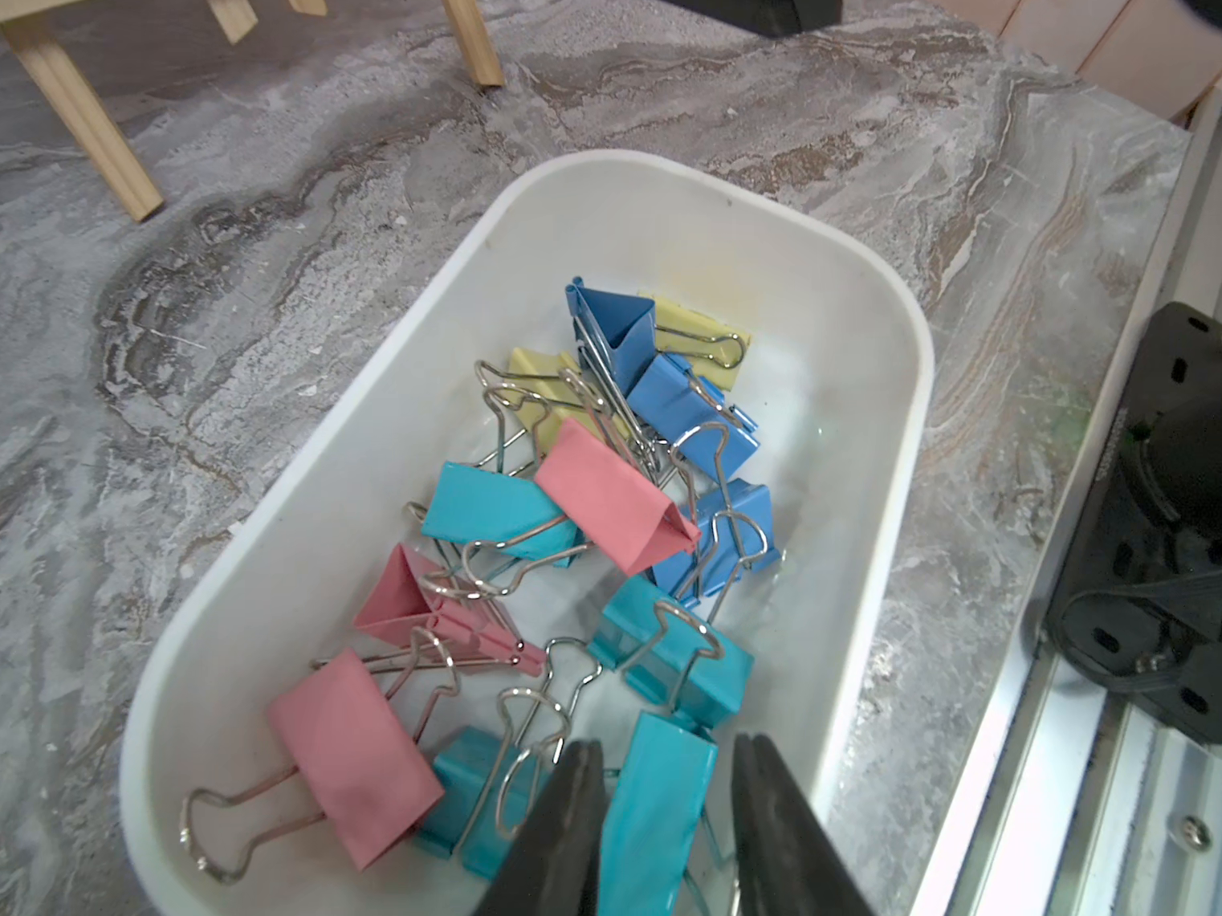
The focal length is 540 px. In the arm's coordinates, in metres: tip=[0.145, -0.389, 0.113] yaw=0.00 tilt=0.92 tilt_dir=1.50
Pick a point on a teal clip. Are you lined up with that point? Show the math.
Teal clip: pixel (652, 799)
Where the gripper would land if lowered straight down: (650, 745)
Offset right in the picture ≈ 0.000 m
Offset up in the picture ≈ -0.011 m
Picture right, in the arm's axes = (cos(yaw), sin(yaw)) = (cos(0.00), sin(0.00)) = (1.000, 0.000)
Picture up, in the arm's axes = (-sin(yaw), cos(yaw)) = (0.000, 1.000)
Move = offset right × picture right + offset up × picture up = 0.000 × (1.000, 0.000) + (-0.011) × (0.000, 1.000) = (0.000, -0.011) m
Goal = tip + move = (0.145, -0.389) + (0.000, -0.011) = (0.145, -0.400) m
Distance to move = √(0.000² + (-0.011)²) = 0.011 m
Lined up (within 0.02 m)? 0.011 < 0.02, so yes
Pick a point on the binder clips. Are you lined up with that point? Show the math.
Binder clips: pixel (616, 500)
Where the gripper would land if lowered straight down: (650, 745)
Offset right in the picture ≈ -0.011 m
Offset up in the picture ≈ 0.064 m
Picture right, in the arm's axes = (cos(yaw), sin(yaw)) = (cos(0.00), sin(0.00)) = (1.000, 0.000)
Picture up, in the arm's axes = (-sin(yaw), cos(yaw)) = (0.000, 1.000)
Move = offset right × picture right + offset up × picture up = -0.011 × (1.000, 0.000) + 0.064 × (0.000, 1.000) = (-0.011, 0.064) m
Goal = tip + move = (0.145, -0.389) + (-0.011, 0.064) = (0.134, -0.325) m
Distance to move = √((-0.011)² + 0.064²) = 0.065 m
Lined up (within 0.02 m)? 0.065 ≥ 0.02, so no
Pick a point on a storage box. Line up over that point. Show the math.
Storage box: pixel (662, 182)
Where the gripper would land if lowered straight down: (650, 745)
Offset right in the picture ≈ 0.002 m
Offset up in the picture ≈ 0.185 m
Picture right, in the arm's axes = (cos(yaw), sin(yaw)) = (cos(0.00), sin(0.00)) = (1.000, 0.000)
Picture up, in the arm's axes = (-sin(yaw), cos(yaw)) = (0.000, 1.000)
Move = offset right × picture right + offset up × picture up = 0.002 × (1.000, 0.000) + 0.185 × (0.000, 1.000) = (0.002, 0.185) m
Goal = tip + move = (0.145, -0.389) + (0.002, 0.185) = (0.147, -0.204) m
Distance to move = √(0.002² + 0.185²) = 0.185 m
Lined up before moving (within 0.02 m)? 0.185 ≥ 0.02, so no
